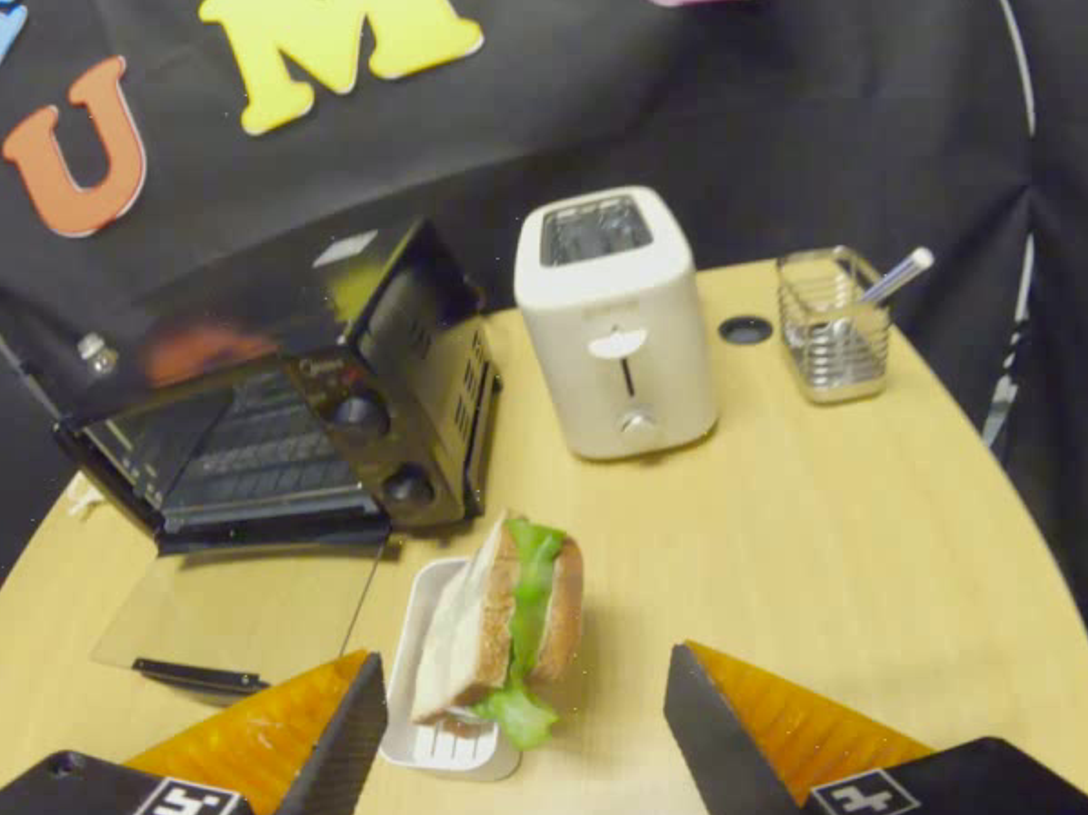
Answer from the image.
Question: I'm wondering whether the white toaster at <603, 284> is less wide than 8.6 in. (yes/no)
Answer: yes

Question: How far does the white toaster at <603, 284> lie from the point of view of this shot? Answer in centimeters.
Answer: about 37.1 cm

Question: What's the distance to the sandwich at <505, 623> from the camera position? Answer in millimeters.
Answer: about 240 mm

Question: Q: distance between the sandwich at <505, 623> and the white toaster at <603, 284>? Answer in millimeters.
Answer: about 251 mm

